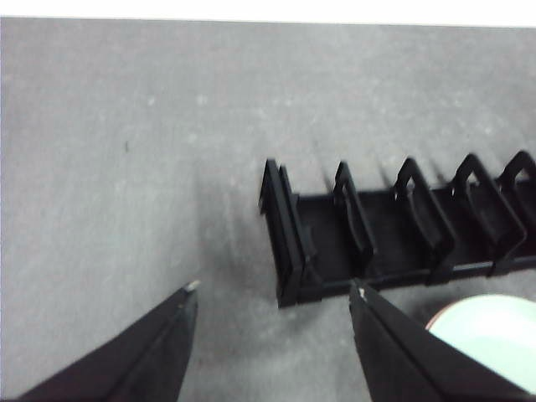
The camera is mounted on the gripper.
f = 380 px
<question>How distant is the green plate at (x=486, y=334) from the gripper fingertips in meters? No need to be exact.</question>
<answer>0.32 m</answer>
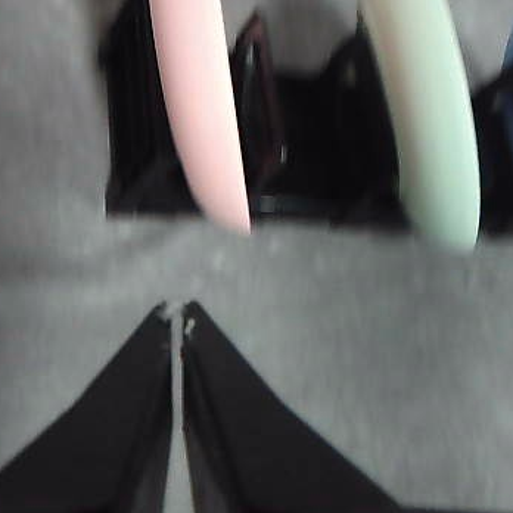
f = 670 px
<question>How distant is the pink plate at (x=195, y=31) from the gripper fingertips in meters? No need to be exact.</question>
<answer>0.17 m</answer>
